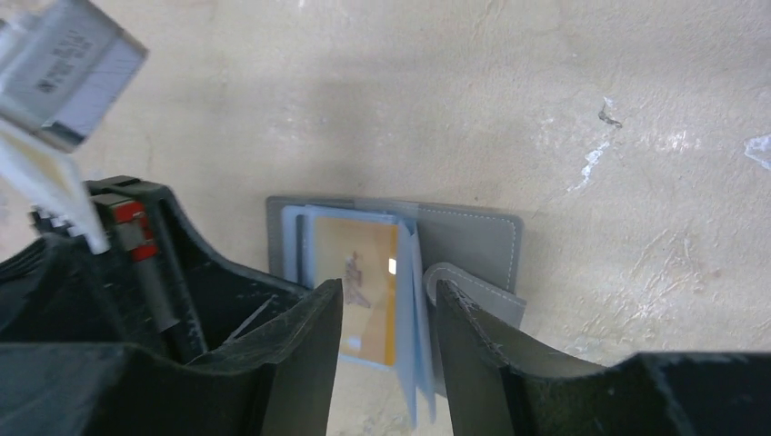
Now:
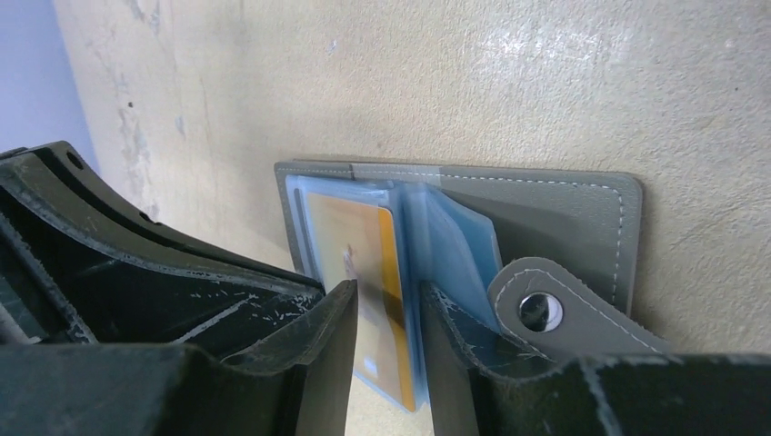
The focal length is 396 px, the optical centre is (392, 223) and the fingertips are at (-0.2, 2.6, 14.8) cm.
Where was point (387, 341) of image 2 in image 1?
[377, 318]
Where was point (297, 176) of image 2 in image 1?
[303, 205]
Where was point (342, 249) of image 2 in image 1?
[346, 255]
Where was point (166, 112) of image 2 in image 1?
[74, 166]
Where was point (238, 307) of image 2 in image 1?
[267, 305]
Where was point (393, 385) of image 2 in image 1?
[377, 352]
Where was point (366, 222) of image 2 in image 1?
[377, 236]
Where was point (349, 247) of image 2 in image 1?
[354, 253]
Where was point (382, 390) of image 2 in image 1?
[364, 359]
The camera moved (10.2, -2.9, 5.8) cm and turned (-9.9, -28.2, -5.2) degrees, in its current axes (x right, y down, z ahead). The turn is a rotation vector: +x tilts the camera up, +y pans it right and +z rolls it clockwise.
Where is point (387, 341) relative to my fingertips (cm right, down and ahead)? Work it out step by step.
Same point in image 1: (377, 318)
Lens distortion: small
Corrected for the turn = (377, 318) rotated by (9.9, 28.2, 5.2) degrees = (577, 260)
Disparity in x = 577 - 387 = 190 px
Pixels from centre = 577 - 392 = 185 px
Depth = (focal length × move right - pixels from centre × move ahead) / disparity = (396 × 10.2 - 185 × 5.8) / 190 = (4039.2 - 1073) / 190 = 2966.2 / 190 = 15.6 cm
Right of the camera = (x - centre x) × depth / focal length = (387 - 392) × 15.6 / 396 = -0.2 cm
Down from the camera = (y - centre y) × depth / focal length = (341 - 223) × 15.6 / 396 = 4.6 cm
From the fingertips = (right, down, depth) - fingertips = (-0.2, 4.6, 15.6) - (-0.2, 2.6, 14.8) = (0.0, 2.0, 0.8) cm
Between the fingers? no
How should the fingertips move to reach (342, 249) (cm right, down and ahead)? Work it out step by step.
Same point in image 1: (346, 255)
Lens distortion: small
Corrected for the turn = (346, 255) rotated by (9.9, 28.2, 5.2) degrees = (549, 190)
Disparity in x = 549 - 342 = 207 px
Pixels from centre = 549 - 392 = 157 px
Depth = (focal length × move right - pixels from centre × move ahead) / disparity = (396 × 10.2 - 157 × 5.8) / 207 = (4039.2 - 910.6) / 207 = 3128.6 / 207 = 15.1 cm
Right of the camera = (x - centre x) × depth / focal length = (342 - 392) × 15.1 / 396 = -1.9 cm
Down from the camera = (y - centre y) × depth / focal length = (249 - 223) × 15.1 / 396 = 1.0 cm
From the fingertips = (right, down, depth) - fingertips = (-1.9, 1.0, 15.1) - (-0.2, 2.6, 14.8) = (-1.7, -1.6, 0.3) cm
Between the fingers? maybe
